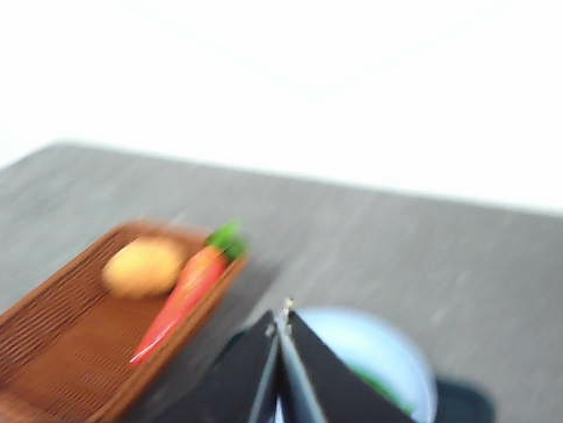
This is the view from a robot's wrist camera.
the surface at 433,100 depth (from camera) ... 72 cm
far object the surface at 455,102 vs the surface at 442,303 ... The surface at 455,102
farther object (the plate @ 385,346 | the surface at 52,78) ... The surface at 52,78
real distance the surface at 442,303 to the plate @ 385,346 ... 12 cm
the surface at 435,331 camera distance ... 56 cm
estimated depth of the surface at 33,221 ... 81 cm
